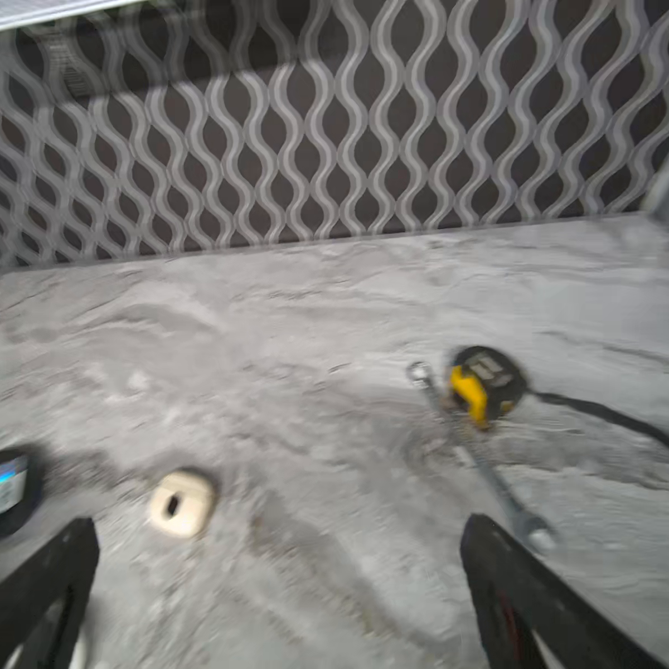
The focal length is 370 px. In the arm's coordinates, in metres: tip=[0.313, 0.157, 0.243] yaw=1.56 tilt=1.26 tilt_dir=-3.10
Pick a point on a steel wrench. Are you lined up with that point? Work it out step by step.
Steel wrench: pixel (482, 464)
Spot straight below the gripper: (336, 662)
Offset right in the image ~ 0.141 m
Offset up in the image ~ 0.126 m
Image right, in the arm's axes = (cos(yaw), sin(yaw)) = (cos(1.56), sin(1.56)) = (0.011, 1.000)
Image up, in the arm's axes = (-sin(yaw), cos(yaw)) = (-1.000, 0.011)
Move = offset right * image right + offset up * image up = 0.141 * (0.011, 1.000) + 0.126 * (-1.000, 0.011) = (-0.124, 0.142) m
Target = tip + move = (0.313, 0.157) + (-0.124, 0.142) = (0.189, 0.299) m
Distance to move = sqrt((-0.124)**2 + 0.142**2) = 0.189 m
Lined up (within 0.02 m)? 0.189 >= 0.02, so no
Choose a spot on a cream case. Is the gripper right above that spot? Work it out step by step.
Cream case: pixel (182, 502)
Spot straight below the gripper: (336, 662)
Offset right in the image ~ -0.122 m
Offset up in the image ~ 0.098 m
Image right, in the arm's axes = (cos(yaw), sin(yaw)) = (cos(1.56), sin(1.56)) = (0.011, 1.000)
Image up, in the arm's axes = (-sin(yaw), cos(yaw)) = (-1.000, 0.011)
Move = offset right * image right + offset up * image up = -0.122 * (0.011, 1.000) + 0.098 * (-1.000, 0.011) = (-0.099, -0.121) m
Target = tip + move = (0.313, 0.157) + (-0.099, -0.121) = (0.214, 0.036) m
Distance to move = sqrt((-0.099)**2 + (-0.121)**2) = 0.156 m
Lined up (within 0.02 m)? 0.156 >= 0.02, so no
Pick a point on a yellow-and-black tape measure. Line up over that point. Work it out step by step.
Yellow-and-black tape measure: pixel (482, 381)
Spot straight below the gripper: (336, 662)
Offset right in the image ~ 0.154 m
Offset up in the image ~ 0.184 m
Image right, in the arm's axes = (cos(yaw), sin(yaw)) = (cos(1.56), sin(1.56)) = (0.011, 1.000)
Image up, in the arm's axes = (-sin(yaw), cos(yaw)) = (-1.000, 0.011)
Move = offset right * image right + offset up * image up = 0.154 * (0.011, 1.000) + 0.184 * (-1.000, 0.011) = (-0.182, 0.156) m
Target = tip + move = (0.313, 0.157) + (-0.182, 0.156) = (0.131, 0.313) m
Distance to move = sqrt((-0.182)**2 + 0.156**2) = 0.240 m
Already lined up (within 0.02 m)? 0.240 >= 0.02, so no
